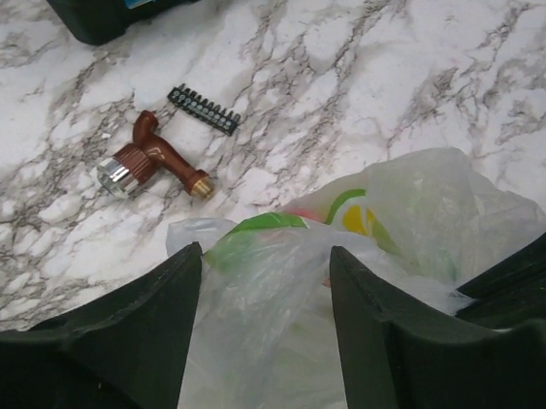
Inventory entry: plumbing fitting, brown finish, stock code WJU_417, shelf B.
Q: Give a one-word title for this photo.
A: Countertop
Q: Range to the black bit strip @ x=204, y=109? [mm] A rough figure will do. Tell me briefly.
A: Its depth is about 391 millimeters.
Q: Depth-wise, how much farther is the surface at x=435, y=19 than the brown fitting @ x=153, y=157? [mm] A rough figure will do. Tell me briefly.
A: The surface at x=435, y=19 is farther by 91 millimeters.
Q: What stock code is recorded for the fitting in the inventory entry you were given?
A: Stock code WJU_417
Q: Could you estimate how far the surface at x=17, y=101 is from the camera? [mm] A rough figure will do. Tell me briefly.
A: 389 millimeters, roughly.
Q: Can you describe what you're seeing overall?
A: I'm looking down at a white surface with grey marble-like veining. My dark gripper fingers are at a translucent plastic bag with some green and yellow printing on it, and beyond it lie a brown branched fitting and a black strip with a row of small pegs. Part of a dark object is also visible at the top edge.
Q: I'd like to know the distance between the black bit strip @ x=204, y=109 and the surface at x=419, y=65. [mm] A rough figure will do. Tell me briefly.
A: Just about 250 millimeters.
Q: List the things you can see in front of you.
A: A translucent plastic bag, a brown branched fitting with metal ends, a small black strip and part of a dark object at the top edge.
